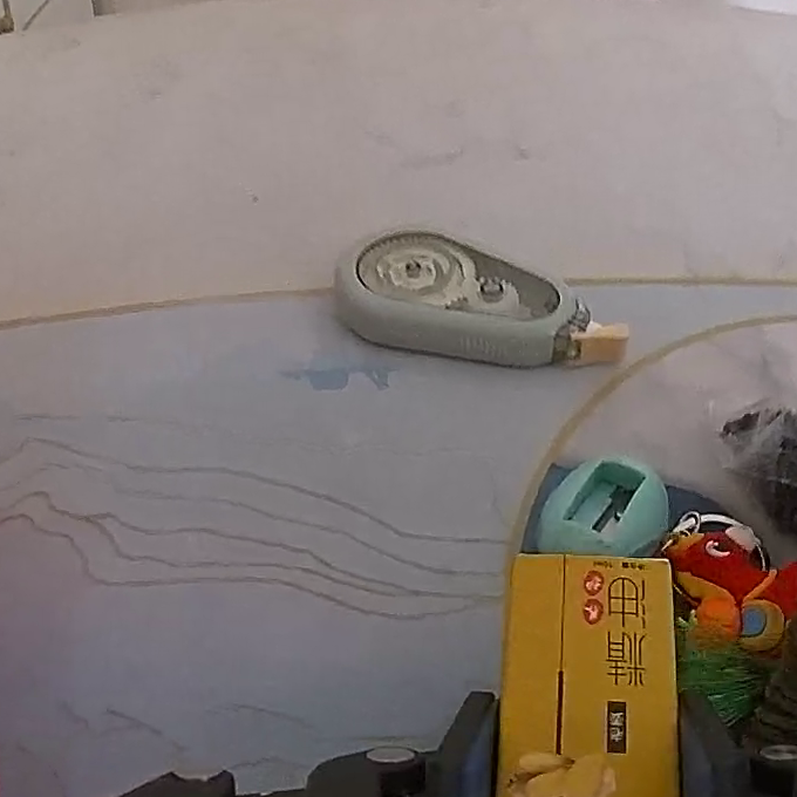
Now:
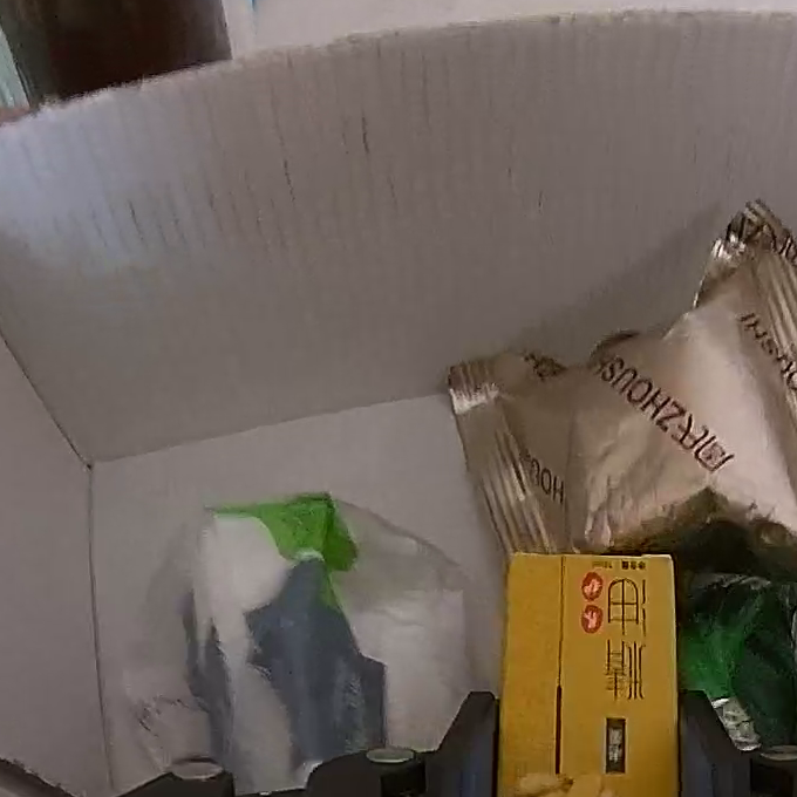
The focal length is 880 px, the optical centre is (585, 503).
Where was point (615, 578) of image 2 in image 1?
moved
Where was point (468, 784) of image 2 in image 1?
on the gripper
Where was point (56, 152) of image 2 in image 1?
out of view
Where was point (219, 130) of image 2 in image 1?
out of view
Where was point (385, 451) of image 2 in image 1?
out of view
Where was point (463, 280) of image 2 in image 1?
out of view
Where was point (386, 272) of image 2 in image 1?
out of view
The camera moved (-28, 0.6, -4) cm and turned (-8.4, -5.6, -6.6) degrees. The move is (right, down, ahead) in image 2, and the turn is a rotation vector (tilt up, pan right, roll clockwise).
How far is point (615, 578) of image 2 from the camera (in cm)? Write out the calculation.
Same point in image 1: it moved, so can't triangulate
Depth by eye ≈ 14.9 cm
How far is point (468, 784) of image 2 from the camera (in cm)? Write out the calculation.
Same point in image 1: it moves with the camera, so can't triangulate
Depth by eye ≈ 10.8 cm
